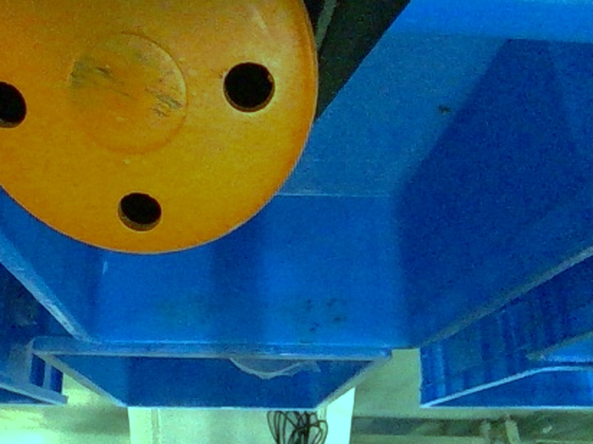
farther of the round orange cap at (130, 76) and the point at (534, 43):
the point at (534, 43)
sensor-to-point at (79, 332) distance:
0.482m
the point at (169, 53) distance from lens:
0.062m
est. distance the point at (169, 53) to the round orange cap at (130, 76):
0.005m
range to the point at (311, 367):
0.843m
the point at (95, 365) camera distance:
0.718m
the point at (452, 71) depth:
0.428m
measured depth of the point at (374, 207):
0.587m
